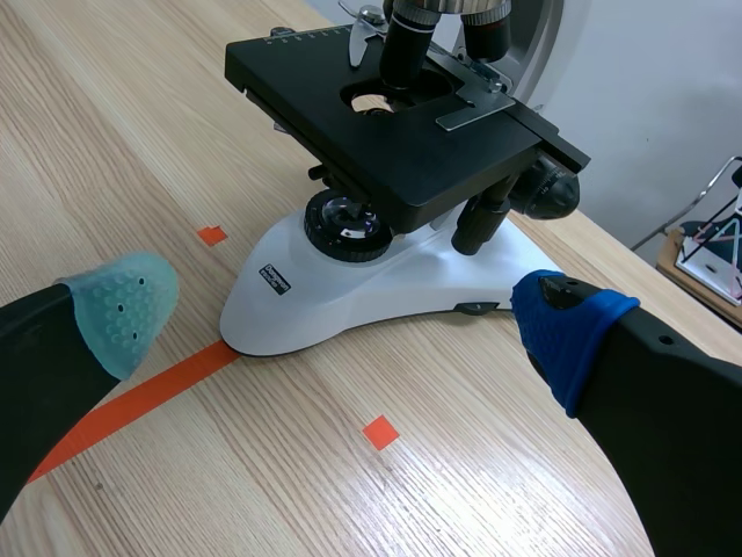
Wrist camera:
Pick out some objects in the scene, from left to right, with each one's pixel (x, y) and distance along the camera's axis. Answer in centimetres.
orange tape strip: [116, 414]; 28.0 cm
orange tape strip: [212, 236]; 38.8 cm
orange tape square: [380, 433]; 32.0 cm
white and black microscope: [422, 121]; 23.3 cm

